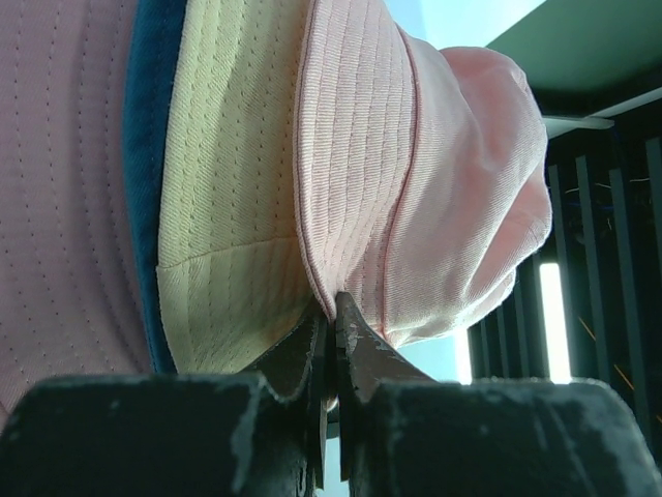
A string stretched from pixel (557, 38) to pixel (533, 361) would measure 175.7 cm.
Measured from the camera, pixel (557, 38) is 103.9 cm away.
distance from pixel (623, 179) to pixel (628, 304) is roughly 52.4 cm
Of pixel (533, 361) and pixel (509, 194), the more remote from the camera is pixel (533, 361).
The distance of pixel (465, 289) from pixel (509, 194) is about 4.2 cm.
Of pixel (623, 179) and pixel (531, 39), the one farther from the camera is pixel (623, 179).
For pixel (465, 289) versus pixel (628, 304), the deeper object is pixel (628, 304).
